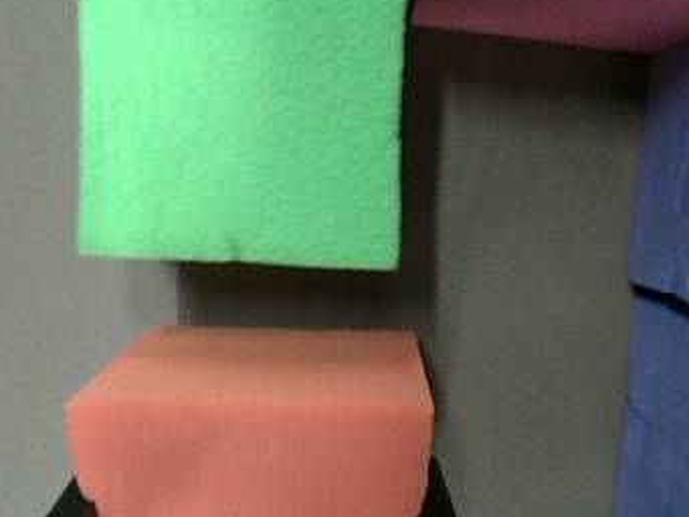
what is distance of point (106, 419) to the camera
about 13.1 cm
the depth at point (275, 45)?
about 13.6 cm
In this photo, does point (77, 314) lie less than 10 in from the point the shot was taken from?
yep
